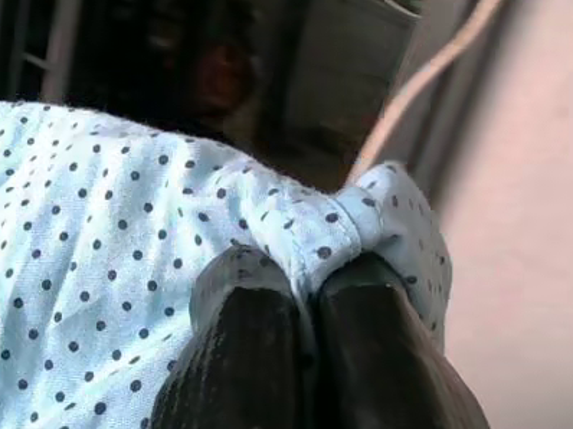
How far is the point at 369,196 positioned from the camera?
0.089m

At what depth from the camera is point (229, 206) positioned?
106mm

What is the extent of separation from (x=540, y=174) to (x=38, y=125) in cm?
54.6

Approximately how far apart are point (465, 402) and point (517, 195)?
581mm

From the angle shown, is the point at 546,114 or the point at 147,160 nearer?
the point at 147,160

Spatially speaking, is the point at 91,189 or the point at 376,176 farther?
the point at 91,189

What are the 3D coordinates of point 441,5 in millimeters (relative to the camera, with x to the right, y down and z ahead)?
(145, -198, 566)

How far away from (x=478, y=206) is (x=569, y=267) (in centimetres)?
10.3

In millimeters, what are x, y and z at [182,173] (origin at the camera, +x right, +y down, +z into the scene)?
(-21, -8, 115)

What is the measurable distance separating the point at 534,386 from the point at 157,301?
59.7 cm

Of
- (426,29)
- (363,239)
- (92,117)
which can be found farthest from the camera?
(426,29)

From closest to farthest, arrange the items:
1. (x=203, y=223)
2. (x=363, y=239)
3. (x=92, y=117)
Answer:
(x=363, y=239) → (x=203, y=223) → (x=92, y=117)

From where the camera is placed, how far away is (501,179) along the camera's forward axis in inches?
24.02

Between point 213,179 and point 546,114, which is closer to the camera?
point 213,179

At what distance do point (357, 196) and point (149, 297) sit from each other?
0.047 meters

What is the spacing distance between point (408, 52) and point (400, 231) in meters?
0.534

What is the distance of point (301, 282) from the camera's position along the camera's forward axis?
0.078 m

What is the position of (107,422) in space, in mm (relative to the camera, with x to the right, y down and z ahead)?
(-32, 37, 102)

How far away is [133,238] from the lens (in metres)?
0.115

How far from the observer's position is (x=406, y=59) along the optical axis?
1.934 ft

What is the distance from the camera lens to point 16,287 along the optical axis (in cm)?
11.8

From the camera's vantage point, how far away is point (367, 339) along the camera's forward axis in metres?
0.065

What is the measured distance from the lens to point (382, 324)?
6.6cm
